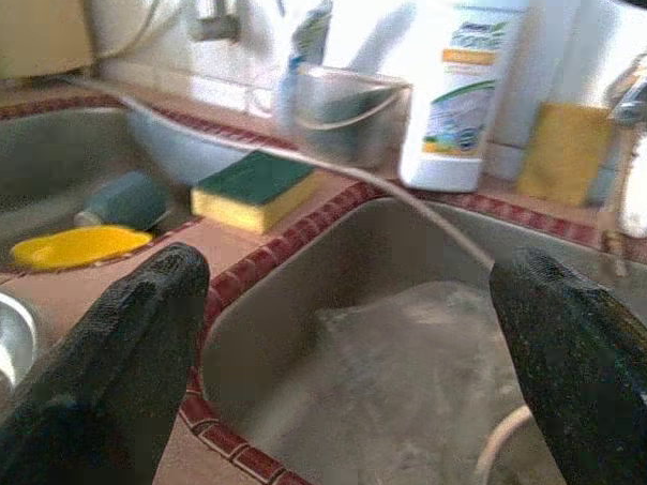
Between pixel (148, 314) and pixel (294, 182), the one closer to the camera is pixel (148, 314).
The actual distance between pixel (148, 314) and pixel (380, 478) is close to 12.5 inches.
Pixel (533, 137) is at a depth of 16.0 inches.
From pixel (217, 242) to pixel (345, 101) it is 7.5 inches.
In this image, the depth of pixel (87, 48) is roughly 26.7 inches.
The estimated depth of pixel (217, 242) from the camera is 12.4 inches.
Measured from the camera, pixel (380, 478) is 13.0 inches away.
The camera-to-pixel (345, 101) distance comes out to 16.1 inches.
